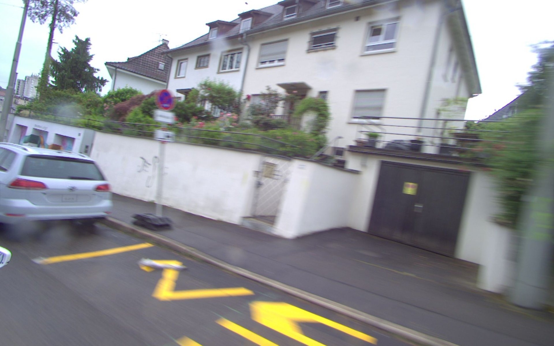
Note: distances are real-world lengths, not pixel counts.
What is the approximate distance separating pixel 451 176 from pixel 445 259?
202cm

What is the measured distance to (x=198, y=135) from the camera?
10.00 m

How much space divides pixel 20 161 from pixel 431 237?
875 cm

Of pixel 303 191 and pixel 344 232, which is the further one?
pixel 344 232

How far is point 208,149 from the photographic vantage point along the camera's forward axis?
853 cm

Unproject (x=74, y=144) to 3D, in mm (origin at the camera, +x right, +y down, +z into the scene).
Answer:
(-9415, -1593, 13166)

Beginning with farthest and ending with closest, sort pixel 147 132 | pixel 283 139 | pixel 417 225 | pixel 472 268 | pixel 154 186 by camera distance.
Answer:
pixel 147 132 > pixel 154 186 > pixel 283 139 > pixel 417 225 > pixel 472 268

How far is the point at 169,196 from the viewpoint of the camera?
9.10 meters

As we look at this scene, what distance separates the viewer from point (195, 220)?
24.8 feet

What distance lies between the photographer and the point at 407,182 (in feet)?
25.7

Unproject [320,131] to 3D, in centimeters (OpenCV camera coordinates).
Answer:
(167, -189, 1126)

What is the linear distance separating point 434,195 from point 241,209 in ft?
16.6

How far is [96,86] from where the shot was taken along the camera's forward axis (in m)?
35.8

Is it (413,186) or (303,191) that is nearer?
(303,191)

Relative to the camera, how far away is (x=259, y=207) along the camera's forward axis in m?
8.04

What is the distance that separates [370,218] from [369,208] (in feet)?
0.95

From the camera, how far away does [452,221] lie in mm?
7109

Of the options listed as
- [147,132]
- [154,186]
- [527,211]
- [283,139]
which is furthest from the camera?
[147,132]

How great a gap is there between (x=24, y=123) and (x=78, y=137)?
7561 mm

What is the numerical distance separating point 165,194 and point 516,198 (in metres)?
8.78

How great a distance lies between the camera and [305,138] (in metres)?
9.17

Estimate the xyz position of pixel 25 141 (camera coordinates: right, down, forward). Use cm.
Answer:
(-1573, -238, 1772)

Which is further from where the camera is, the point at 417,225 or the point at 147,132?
the point at 147,132
